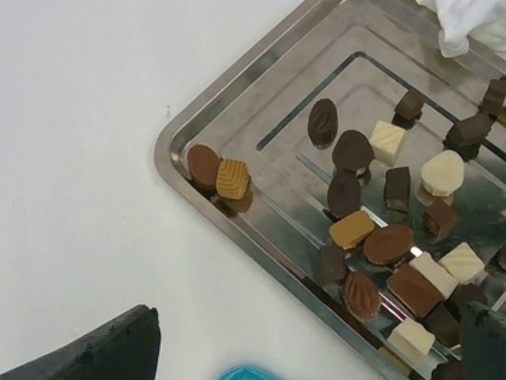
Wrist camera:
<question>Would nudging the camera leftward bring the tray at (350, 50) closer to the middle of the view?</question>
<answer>no</answer>
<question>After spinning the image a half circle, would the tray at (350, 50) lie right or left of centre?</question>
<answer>left</answer>
